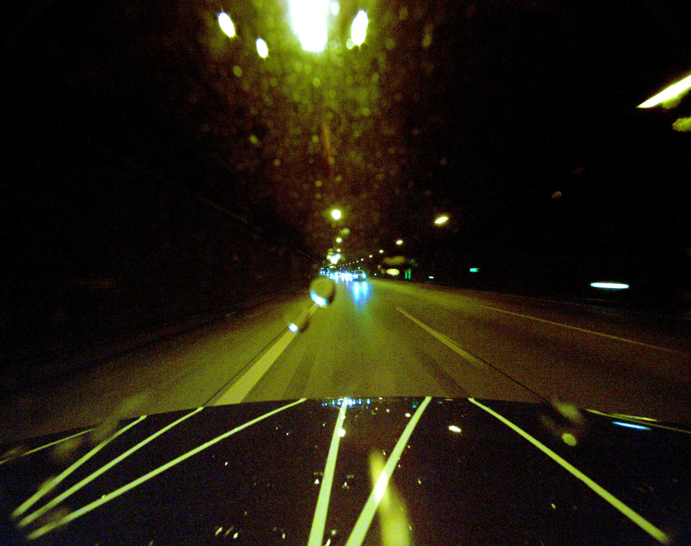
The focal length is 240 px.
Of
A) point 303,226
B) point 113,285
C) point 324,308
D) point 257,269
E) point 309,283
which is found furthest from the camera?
point 309,283

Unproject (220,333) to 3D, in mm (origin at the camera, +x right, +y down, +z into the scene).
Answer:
(-3761, 1724, 7224)

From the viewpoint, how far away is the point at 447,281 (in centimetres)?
2556

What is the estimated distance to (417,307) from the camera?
11121mm

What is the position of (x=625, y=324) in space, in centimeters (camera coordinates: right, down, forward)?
(776, 136, 675)

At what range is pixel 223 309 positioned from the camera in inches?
407

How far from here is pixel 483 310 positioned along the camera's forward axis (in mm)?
9804

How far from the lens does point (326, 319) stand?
8800 millimetres

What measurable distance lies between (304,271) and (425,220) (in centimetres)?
2012

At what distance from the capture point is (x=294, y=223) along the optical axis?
55.5 feet

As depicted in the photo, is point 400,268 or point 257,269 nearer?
point 257,269

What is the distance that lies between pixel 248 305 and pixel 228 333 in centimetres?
522

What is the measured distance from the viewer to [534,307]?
10.1m

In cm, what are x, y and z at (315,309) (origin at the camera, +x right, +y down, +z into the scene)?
(-147, 159, 1134)

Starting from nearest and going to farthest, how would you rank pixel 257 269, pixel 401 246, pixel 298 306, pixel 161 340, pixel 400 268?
pixel 161 340 < pixel 298 306 < pixel 257 269 < pixel 401 246 < pixel 400 268

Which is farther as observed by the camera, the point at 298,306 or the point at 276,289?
the point at 276,289

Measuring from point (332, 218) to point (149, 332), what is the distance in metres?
11.2

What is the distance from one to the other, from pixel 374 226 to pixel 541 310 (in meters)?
11.3

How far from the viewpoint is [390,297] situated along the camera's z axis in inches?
625

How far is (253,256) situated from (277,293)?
5.72 meters

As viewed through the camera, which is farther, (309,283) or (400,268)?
(400,268)

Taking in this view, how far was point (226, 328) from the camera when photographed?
25.9 feet

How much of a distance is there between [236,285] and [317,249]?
86.8 ft
